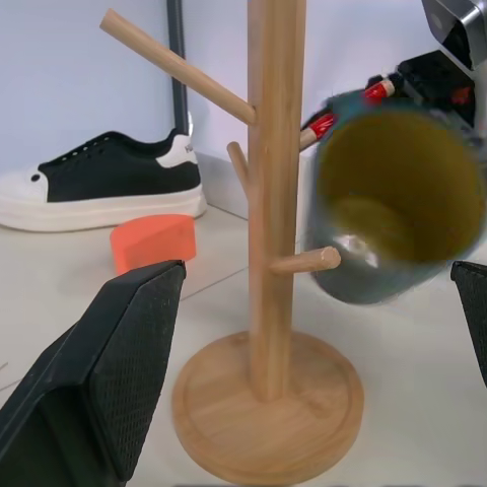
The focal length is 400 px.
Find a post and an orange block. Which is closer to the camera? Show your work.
Post: pixel (276, 20), depth ≈ 16.3 cm
Orange block: pixel (147, 240), depth ≈ 40.6 cm
Compare the depths: 16.3 < 40.6
Closer: post
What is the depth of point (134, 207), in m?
0.514
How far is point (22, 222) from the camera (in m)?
0.489
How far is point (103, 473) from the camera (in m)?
0.065
